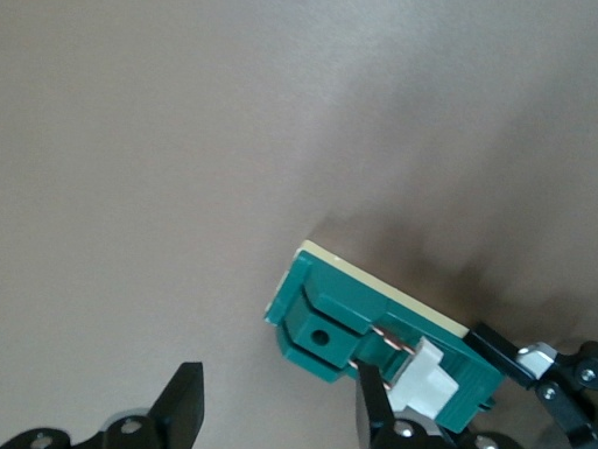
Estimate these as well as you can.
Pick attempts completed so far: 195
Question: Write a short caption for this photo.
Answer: A small block-shaped device sits beside a gripper on a plain surface.

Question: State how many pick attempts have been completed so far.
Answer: 195 pick attempts have been completed so far.

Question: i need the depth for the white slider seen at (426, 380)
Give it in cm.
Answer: Estimated at 20.7 centimetres.

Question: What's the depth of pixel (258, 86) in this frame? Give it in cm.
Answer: Looks like 23.0 centimetres.

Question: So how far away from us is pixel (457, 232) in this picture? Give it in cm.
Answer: 22.7 centimetres.

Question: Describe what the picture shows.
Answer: A teal plastic device with a white piece and a cream-coloured edge rests at an angle near black gripper fingers on a plain greyish-beige surface.

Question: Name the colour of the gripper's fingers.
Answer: The gripper's fingers are black.

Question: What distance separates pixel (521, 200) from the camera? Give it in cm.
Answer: Looks like 21.5 centimetres.

